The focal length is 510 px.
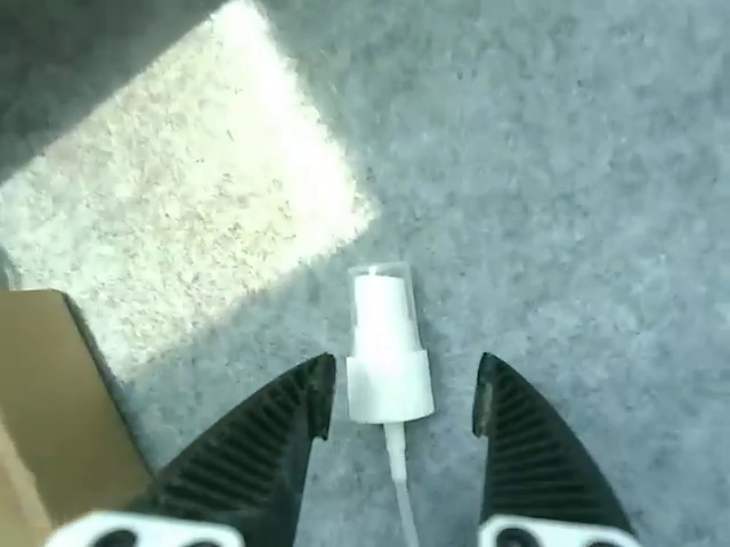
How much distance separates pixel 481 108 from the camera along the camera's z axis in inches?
5.58

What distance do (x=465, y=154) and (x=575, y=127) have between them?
0.029 meters

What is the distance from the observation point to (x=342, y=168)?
0.149 metres

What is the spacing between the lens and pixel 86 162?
16.3cm

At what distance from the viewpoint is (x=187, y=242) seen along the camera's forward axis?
15.8 cm

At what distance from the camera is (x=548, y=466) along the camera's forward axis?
3.54 inches

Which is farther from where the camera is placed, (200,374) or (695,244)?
(200,374)

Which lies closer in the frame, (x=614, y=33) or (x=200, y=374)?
(x=614, y=33)

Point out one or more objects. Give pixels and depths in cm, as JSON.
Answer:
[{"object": "carpet", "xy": [570, 171], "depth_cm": 13.8}, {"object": "cardboard box", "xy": [46, 388], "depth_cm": 14.1}]

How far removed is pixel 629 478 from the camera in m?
0.138

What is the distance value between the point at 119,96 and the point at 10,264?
6.7cm

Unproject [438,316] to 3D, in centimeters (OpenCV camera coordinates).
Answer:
(1.7, 1.2, 14.5)

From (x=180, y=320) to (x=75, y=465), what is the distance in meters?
0.047

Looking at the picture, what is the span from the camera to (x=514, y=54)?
14.0 centimetres

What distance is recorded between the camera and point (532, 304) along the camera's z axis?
0.141 meters

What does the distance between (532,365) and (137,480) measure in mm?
121

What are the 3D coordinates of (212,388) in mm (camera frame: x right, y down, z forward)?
(-51, 35, 158)
